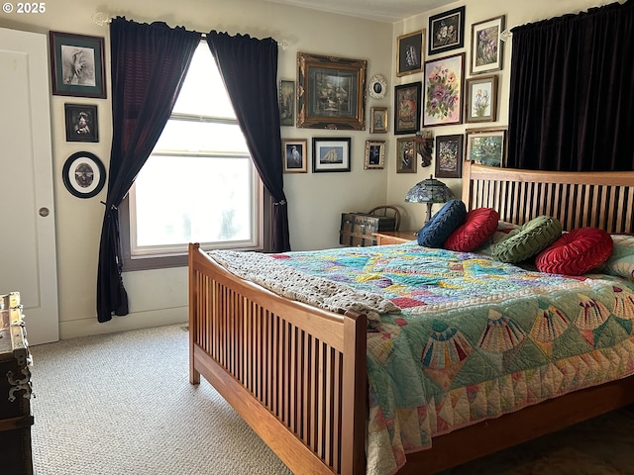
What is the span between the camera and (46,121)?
11.7 feet

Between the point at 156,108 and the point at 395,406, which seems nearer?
the point at 395,406

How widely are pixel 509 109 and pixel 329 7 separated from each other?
1.78 m

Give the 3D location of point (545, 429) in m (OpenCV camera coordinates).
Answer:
(0.95, 0.80, 2.21)

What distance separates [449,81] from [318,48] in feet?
3.76

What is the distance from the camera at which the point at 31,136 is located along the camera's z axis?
3520 millimetres

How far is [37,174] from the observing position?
3.57 m

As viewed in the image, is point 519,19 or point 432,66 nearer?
point 519,19

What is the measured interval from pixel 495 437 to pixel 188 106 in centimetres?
324

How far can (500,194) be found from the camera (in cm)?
377

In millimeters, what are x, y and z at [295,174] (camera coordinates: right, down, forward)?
(-185, -547, 4621)

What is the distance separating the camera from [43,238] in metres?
3.62

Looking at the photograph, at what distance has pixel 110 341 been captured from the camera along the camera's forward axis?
12.4 feet

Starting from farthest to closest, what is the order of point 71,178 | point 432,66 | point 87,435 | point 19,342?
1. point 432,66
2. point 71,178
3. point 87,435
4. point 19,342

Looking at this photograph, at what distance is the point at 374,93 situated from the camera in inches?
192

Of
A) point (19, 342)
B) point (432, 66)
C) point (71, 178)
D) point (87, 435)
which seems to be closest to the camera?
point (19, 342)

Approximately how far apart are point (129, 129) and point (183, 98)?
519mm

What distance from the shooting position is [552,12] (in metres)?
3.57

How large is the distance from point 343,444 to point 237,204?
3005 millimetres

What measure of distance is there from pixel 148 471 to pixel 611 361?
204 centimetres

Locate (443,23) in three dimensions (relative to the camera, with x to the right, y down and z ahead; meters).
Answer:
(1.04, -1.77, 4.38)

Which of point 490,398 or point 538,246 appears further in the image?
point 538,246

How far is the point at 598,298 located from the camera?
237cm
